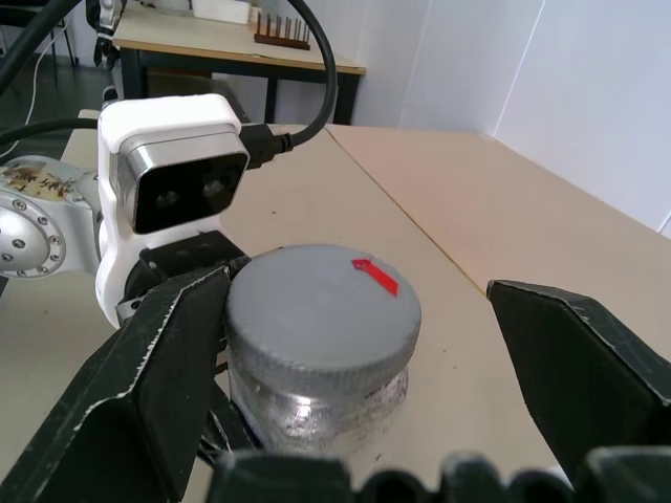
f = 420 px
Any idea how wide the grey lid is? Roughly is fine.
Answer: 4 centimeters
